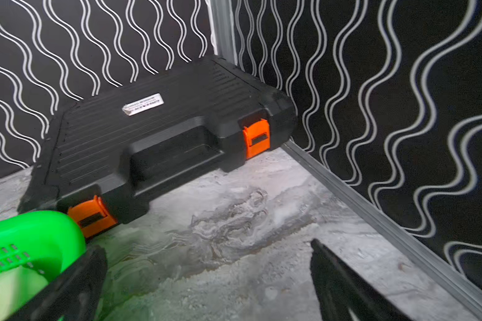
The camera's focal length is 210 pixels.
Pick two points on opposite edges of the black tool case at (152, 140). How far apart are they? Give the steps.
Real span ~ 34.9 cm
Endpoints: (21, 197), (275, 88)
Apparent span = sqrt((275 - 21)**2 + (197 - 88)**2) = 276 px
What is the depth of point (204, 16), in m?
0.46
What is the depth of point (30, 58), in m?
0.41
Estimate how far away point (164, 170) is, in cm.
29.3
